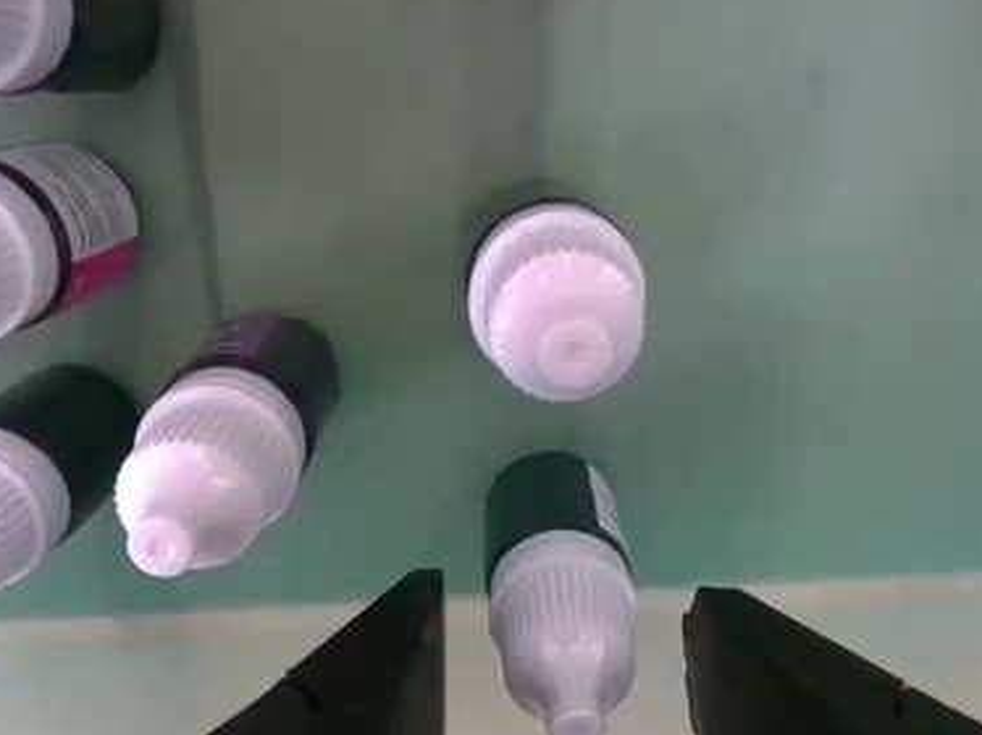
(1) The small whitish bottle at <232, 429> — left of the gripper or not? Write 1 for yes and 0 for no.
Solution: 1
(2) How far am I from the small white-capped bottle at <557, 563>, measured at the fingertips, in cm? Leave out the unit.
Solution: 1.4
